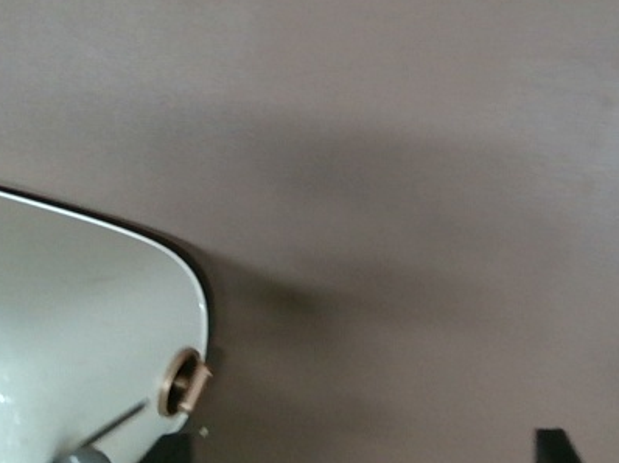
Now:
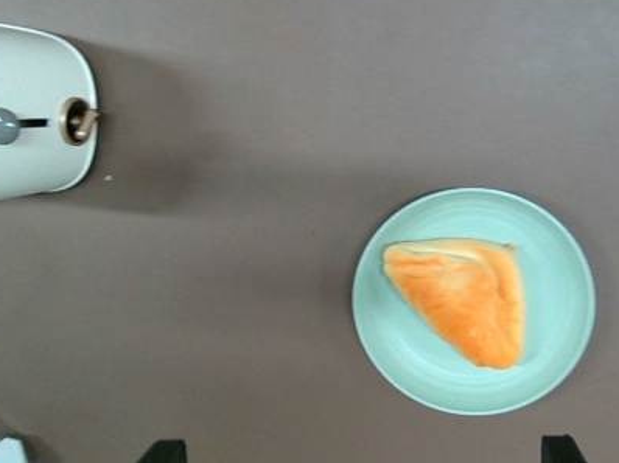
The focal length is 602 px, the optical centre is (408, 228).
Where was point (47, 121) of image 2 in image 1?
[145, 404]
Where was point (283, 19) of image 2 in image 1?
[493, 266]
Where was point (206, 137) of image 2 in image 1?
[352, 402]
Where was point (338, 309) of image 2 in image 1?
out of view
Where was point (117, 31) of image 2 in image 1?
[248, 244]
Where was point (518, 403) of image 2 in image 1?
out of view
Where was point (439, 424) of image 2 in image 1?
out of view
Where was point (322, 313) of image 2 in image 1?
out of view
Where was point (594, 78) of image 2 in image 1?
out of view
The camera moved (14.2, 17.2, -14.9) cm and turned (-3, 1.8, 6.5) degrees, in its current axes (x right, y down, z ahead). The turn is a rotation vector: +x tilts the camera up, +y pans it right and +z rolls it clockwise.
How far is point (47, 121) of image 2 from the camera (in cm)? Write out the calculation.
Match in image 1: (145, 404)
Lens distortion: small
Corrected for the turn = (145, 404) rotated by (3, -1.8, -6.5) degrees = (146, 402)
Shift in y = 402 - 121 = 281 px
Pixels from centre = 402 - 228 = 174 px
Depth = (focal length × move down - pixels from centre × move ahead) / shift = (602 × 17.2 - 174 × (-14.9)) / 281 = (10354.4 - (-2592.6)) / 281 = 12947 / 281 = 46.1 cm
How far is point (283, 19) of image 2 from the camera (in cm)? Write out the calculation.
Match in image 1: (493, 266)
Lens distortion: small
Corrected for the turn = (493, 266) rotated by (3, -1.8, -6.5) degrees = (476, 226)
Shift in y = 226 - 19 = 207 px
Pixels from centre = 226 - 228 = -2 px
Depth = (focal length × move down - pixels from centre × move ahead) / shift = (602 × 17.2 - (-2) × (-14.9)) / 207 = (10354.4 - 29.8) / 207 = 10324.6 / 207 = 49.9 cm
